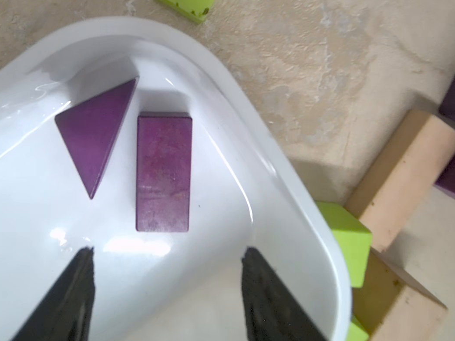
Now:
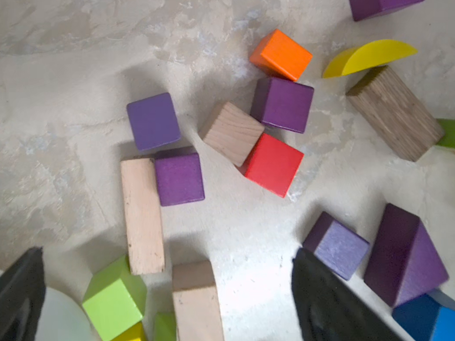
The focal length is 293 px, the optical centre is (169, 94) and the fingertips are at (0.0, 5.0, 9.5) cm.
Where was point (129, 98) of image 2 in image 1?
out of view
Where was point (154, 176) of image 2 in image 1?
[453, 158]
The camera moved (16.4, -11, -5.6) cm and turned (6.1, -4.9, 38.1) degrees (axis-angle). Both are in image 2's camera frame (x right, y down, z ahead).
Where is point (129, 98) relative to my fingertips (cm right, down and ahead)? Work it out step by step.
In image 1: out of view, so can't triangulate
Depth: about 21.3 cm
Right of the camera = (x - centre x) * depth / focal length = (129 - 169) * 21.3 / 293 = -2.9 cm
Down from the camera = (y - centre y) * depth / focal length = (98 - 94) * 21.3 / 293 = 0.3 cm
From the fingertips = (right, down, depth) - fingertips = (-2.9, 0.3, 21.3) - (0.0, 5.0, 9.5) = (-2.9, -4.7, 11.8) cm
Between the fingers? no
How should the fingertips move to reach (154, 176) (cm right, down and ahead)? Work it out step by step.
In image 1: (453, 158)
Lens distortion: small
Without the rotation = (453, 158) rotated by (-6.1, 4.9, -38.1) degrees = (490, -20)
Disparity in x = 490 - 154 = 336 px
Pixels from centre = 490 - 169 = 321 px
Depth = (focal length * move right - pixels from centre * move ahead) / disparity = (293 * 16.4 - 321 * (-5.6)) / 336 = (4805.2 - (-1797.6)) / 336 = 6602.8 / 336 = 19.7 cm
Right of the camera: about -1.0 cm
Down from the camera: about 5.1 cm
From the fingertips = (right, down, depth) - fingertips = (-1.0, 5.1, 19.7) - (0.0, 5.0, 9.5) = (-1.0, 0.1, 10.2) cm
Between the fingers? no
